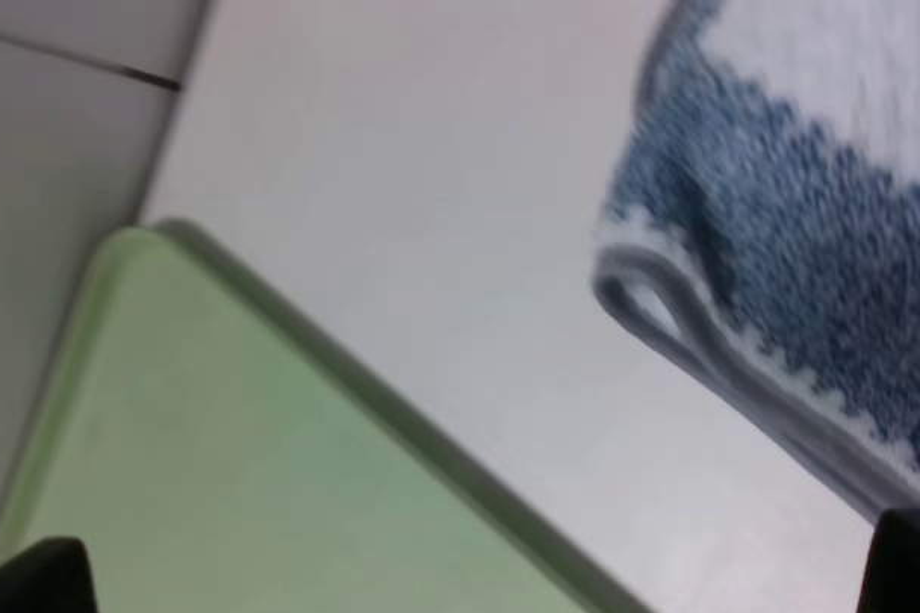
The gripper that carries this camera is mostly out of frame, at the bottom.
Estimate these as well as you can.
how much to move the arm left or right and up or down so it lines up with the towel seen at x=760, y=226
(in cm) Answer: 6.6 centimetres to the right and 2.6 centimetres up
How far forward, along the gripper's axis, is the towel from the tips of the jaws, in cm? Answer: 9.4 centimetres
